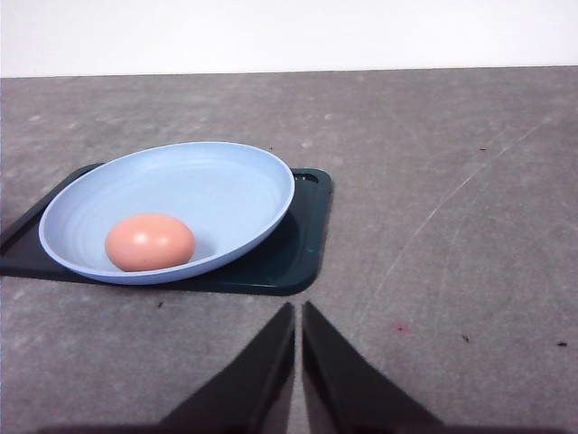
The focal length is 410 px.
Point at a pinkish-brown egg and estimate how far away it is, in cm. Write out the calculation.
Position in the image: (145, 241)
Opposite edges: (105, 242), (194, 242)
Apparent size = 194 - 105 = 89 px
Physical size ≈ 5.9 cm
Distance from the camera = focal length * physical size / apparent size = 410 * 5.9 / 89 = 27.2 cm
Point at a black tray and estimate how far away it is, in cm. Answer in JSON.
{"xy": [282, 266], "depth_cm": 29.8}
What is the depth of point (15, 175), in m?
0.448
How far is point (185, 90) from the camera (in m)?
0.655
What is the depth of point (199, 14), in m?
0.677
